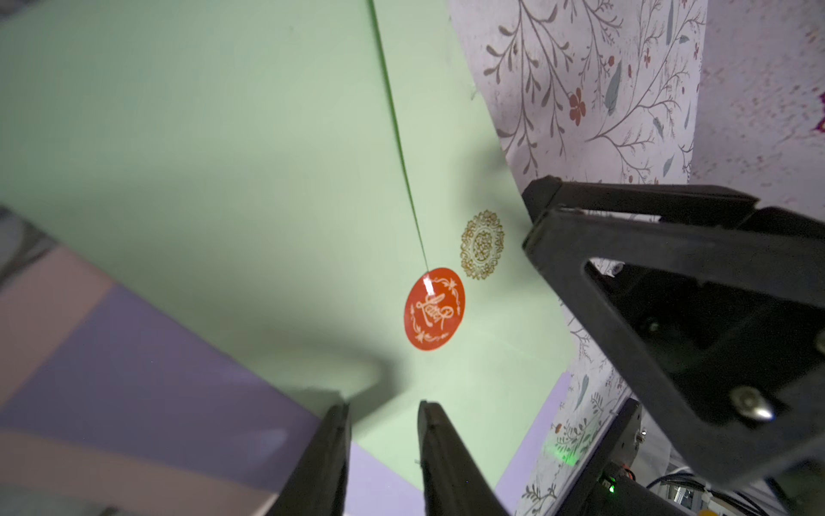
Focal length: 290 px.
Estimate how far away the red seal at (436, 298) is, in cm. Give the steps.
Physical size ~ 2.7 cm
Edges: (427, 350), (442, 268)
Size in pixels = sqrt((442 - 427)**2 + (350 - 268)**2) = 83 px
Depth = focal length * physical size / size in pixels = 290 * 2.7 / 83 = 9.4 cm
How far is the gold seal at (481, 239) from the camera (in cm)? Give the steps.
Physical size ~ 2.5 cm
Edges: (480, 279), (483, 210)
Size in pixels = sqrt((483 - 480)**2 + (279 - 210)**2) = 69 px
Depth = focal length * physical size / size in pixels = 290 * 2.5 / 69 = 10.5 cm
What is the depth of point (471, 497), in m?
0.057
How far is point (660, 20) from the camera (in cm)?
20.1
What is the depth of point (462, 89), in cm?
9.4
